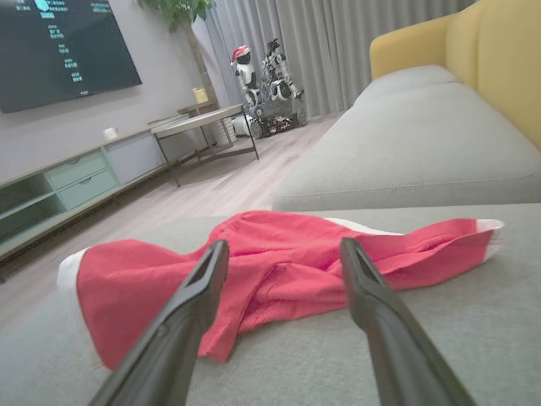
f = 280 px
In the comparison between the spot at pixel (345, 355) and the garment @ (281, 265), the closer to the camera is the spot at pixel (345, 355).
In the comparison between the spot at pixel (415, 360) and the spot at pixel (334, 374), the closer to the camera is the spot at pixel (415, 360).
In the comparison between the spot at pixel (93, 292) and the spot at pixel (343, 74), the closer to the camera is the spot at pixel (93, 292).
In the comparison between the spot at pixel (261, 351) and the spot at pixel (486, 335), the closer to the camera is the spot at pixel (486, 335).
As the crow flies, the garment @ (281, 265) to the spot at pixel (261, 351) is 73 mm.
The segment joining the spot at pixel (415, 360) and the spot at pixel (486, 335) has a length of 170 mm.
